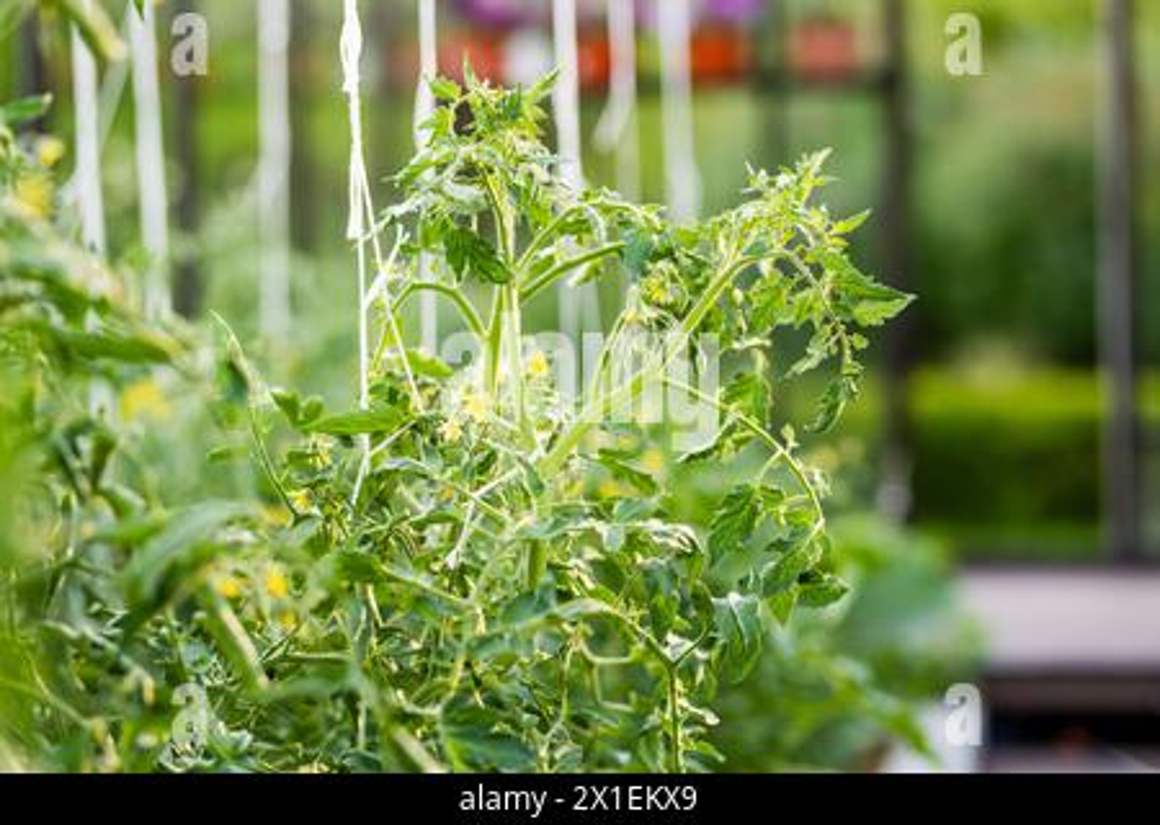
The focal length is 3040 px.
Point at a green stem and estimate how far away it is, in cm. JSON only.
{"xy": [643, 375], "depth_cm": 178.1}
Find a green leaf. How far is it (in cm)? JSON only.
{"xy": [357, 424], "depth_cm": 177.6}
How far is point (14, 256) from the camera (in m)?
1.534
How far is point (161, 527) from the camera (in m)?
1.566
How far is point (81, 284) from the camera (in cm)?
154.3
